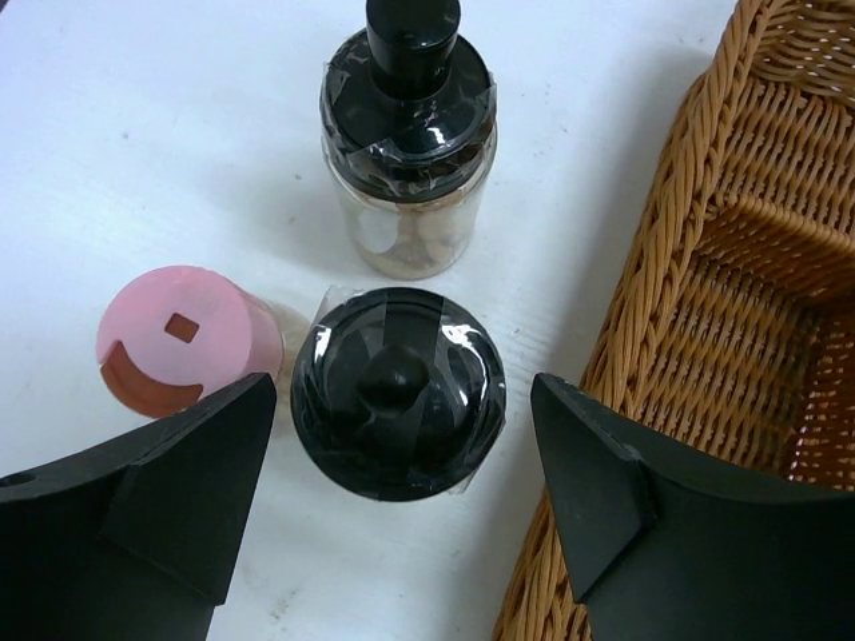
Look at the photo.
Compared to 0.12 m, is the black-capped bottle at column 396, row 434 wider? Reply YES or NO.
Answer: NO
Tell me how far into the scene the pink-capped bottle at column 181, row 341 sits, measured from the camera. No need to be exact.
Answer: Its depth is about 15 cm.
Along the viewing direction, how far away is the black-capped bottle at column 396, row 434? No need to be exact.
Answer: Depth: 14 cm.
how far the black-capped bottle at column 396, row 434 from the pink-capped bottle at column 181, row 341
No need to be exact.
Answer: roughly 7 cm
